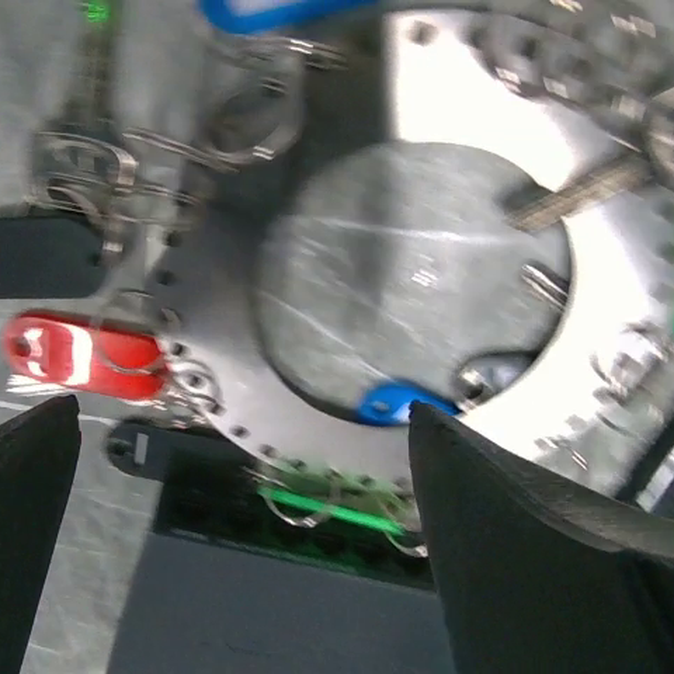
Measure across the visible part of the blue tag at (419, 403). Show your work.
Real span ~ 2.8 cm
Endpoints: (360, 403), (452, 403)
Span in pixels = 452 - 360 = 92 px
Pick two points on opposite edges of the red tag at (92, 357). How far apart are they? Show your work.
Real span ~ 4.8 cm
Endpoints: (3, 338), (163, 373)
Span in pixels = sqrt((163 - 3)**2 + (373 - 338)**2) = 164 px
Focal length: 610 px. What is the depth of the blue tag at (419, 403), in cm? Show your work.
Depth = focal length * real span / span in pixels = 610 * 2.8 / 92 = 18.6 cm
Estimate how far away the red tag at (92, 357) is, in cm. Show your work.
Depth = focal length * real span / span in pixels = 610 * 4.8 / 164 = 17.9 cm
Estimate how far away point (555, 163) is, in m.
0.146
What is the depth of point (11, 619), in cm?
11.1
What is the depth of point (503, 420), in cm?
18.7
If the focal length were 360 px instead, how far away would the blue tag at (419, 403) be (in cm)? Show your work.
Depth = focal length * real span / span in pixels = 360 * 2.8 / 92 = 11.0 cm
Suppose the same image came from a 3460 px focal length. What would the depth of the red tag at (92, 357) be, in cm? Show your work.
Depth = focal length * real span / span in pixels = 3460 * 4.8 / 164 = 101.3 cm
